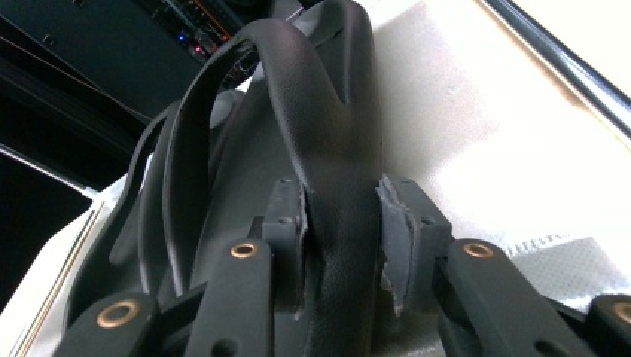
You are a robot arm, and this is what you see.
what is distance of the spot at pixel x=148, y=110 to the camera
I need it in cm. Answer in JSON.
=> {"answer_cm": 152.2}
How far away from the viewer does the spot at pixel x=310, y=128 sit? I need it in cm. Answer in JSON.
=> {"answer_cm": 9.5}
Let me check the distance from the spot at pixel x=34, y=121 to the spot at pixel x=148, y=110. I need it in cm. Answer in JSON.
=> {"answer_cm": 41.7}
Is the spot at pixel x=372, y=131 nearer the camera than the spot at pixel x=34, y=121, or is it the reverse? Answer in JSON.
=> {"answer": "spot at pixel x=372, y=131"}
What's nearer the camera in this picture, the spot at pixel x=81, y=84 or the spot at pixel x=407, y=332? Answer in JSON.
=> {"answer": "spot at pixel x=407, y=332"}
